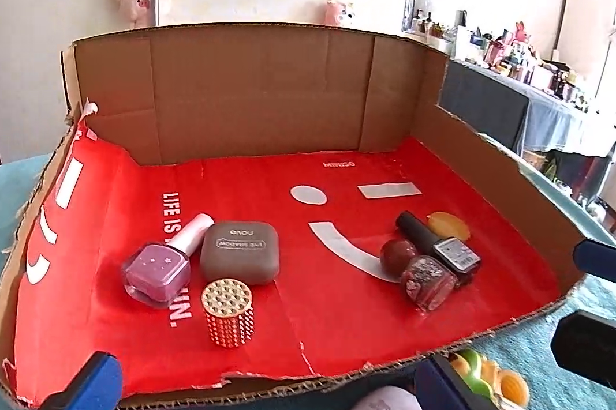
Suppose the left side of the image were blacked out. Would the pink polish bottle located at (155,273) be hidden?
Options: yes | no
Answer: yes
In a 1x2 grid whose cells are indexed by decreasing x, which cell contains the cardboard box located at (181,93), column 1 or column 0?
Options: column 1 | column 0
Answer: column 1
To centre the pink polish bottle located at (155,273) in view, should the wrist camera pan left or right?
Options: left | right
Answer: left
